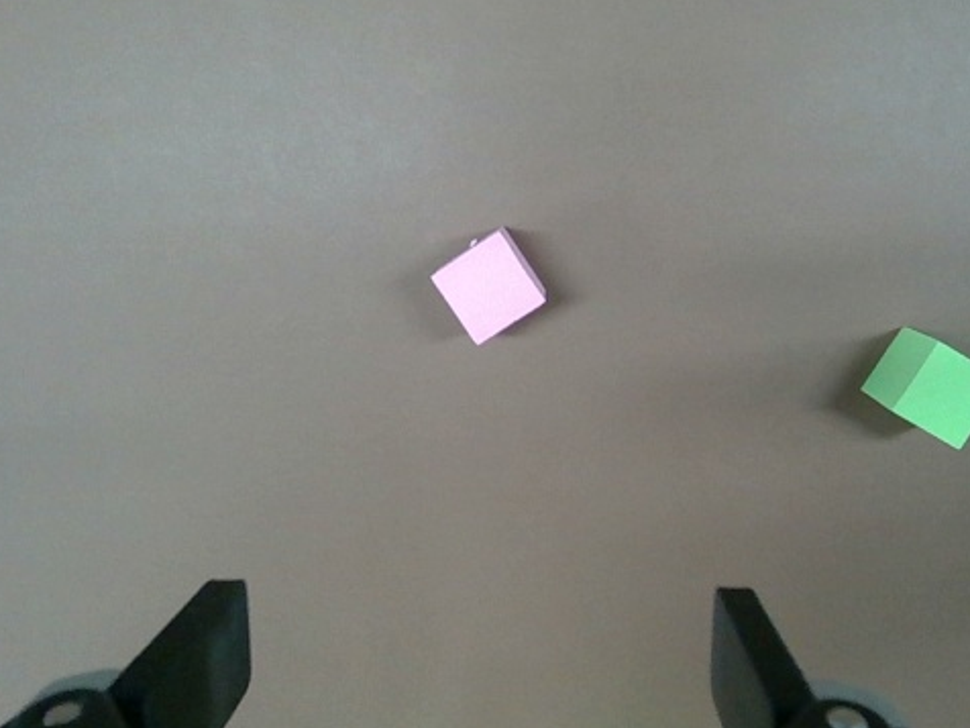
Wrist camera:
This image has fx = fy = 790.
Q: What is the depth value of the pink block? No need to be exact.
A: 56 centimeters
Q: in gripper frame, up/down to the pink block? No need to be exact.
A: 6 centimeters up
